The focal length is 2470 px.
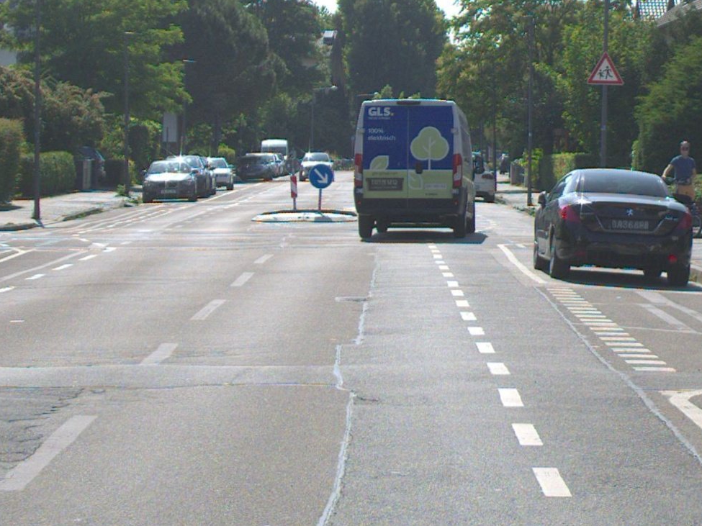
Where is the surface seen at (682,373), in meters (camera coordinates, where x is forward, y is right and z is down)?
(17.16, 2.31, 0.76)

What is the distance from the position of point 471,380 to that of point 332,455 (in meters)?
3.99

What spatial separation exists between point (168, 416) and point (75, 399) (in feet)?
3.34

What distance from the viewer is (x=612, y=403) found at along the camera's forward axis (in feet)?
49.6

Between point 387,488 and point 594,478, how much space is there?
1076 mm

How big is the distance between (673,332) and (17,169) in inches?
1874

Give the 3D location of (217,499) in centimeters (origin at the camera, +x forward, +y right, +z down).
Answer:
(1078, -58, 102)

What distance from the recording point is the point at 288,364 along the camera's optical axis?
17.1 metres

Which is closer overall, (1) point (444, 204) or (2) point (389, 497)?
(2) point (389, 497)

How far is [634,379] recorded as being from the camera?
654 inches

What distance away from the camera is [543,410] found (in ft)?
47.6

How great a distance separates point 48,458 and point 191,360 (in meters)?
5.54

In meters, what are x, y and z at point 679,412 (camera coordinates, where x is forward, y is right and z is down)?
(14.73, 1.96, 0.89)

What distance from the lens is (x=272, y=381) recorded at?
16195 mm

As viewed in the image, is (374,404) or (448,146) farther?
(448,146)

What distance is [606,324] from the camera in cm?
2180

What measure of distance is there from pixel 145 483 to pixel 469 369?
5.94 metres

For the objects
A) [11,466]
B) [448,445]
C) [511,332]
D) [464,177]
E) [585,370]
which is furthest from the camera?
[464,177]

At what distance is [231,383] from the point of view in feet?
52.8

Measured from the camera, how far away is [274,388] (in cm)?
1563

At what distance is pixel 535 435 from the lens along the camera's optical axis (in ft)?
43.6

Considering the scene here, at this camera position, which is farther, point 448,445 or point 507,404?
point 507,404

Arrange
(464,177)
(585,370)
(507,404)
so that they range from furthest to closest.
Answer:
(464,177), (585,370), (507,404)
